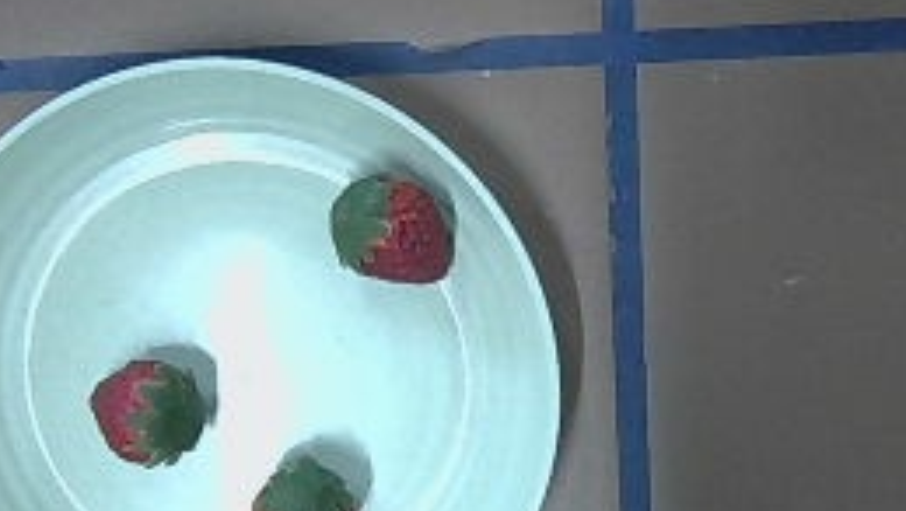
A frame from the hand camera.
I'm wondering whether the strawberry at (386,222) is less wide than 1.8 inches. yes
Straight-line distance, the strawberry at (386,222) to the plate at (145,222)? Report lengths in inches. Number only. 3.2
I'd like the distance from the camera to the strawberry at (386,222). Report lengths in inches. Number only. 18.4
